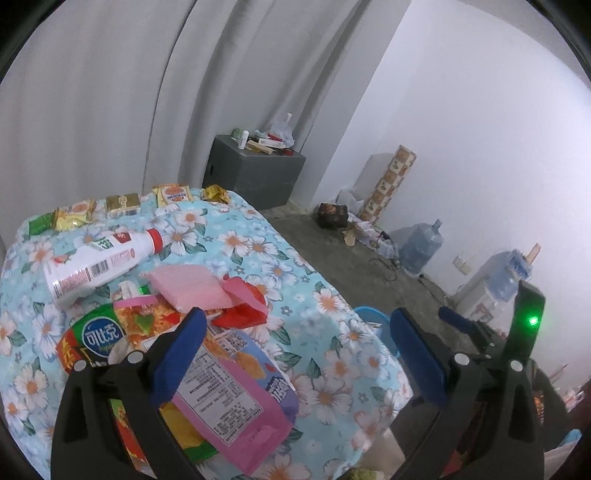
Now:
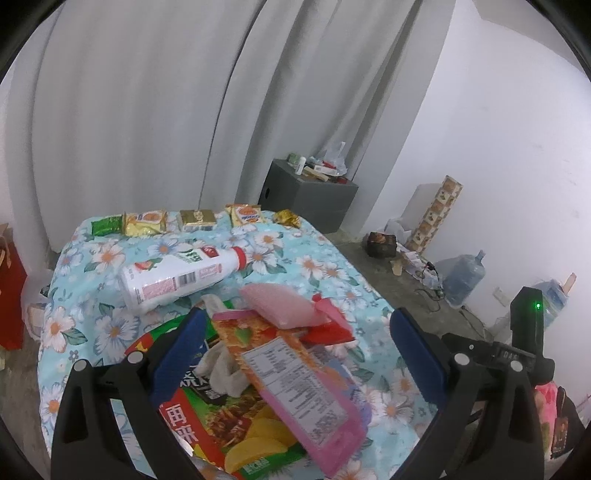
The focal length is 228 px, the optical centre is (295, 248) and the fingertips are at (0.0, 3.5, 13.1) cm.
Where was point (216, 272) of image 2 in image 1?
[129, 257]
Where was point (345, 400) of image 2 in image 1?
[259, 391]
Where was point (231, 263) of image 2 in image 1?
[145, 247]
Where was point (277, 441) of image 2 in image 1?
[188, 434]
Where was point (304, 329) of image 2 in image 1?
[217, 311]
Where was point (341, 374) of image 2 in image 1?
[259, 360]
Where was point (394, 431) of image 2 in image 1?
[329, 421]
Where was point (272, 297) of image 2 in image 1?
[173, 279]
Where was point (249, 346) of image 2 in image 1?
[151, 333]
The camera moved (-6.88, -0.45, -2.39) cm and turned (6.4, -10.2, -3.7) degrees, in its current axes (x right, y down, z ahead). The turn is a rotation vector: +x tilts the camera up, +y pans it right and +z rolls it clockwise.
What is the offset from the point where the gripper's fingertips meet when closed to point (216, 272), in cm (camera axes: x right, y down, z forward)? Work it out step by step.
Match in image 1: (129, 257)
Lens distortion: too large to triangulate
Depth by eye ≈ 30.8 cm
Right of the camera ≈ -11.2 cm
Down from the camera ≈ 3.4 cm
From the fingertips = (right, down, depth) - fingertips = (-11.2, 3.4, 30.8) - (0.0, 3.5, 13.1) = (-11.2, -0.1, 17.7) cm
Would the fingertips close on that exact spot? no
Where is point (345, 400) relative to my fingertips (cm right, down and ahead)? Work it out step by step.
Match in image 1: (259, 391)
Lens distortion: too large to triangulate
Depth by eye ≈ 20.7 cm
Right of the camera ≈ 5.5 cm
Down from the camera ≈ 16.9 cm
From the fingertips = (right, down, depth) - fingertips = (5.5, 16.9, 20.7) - (0.0, 3.5, 13.1) = (5.5, 13.4, 7.6) cm
Would the fingertips close on that exact spot? no
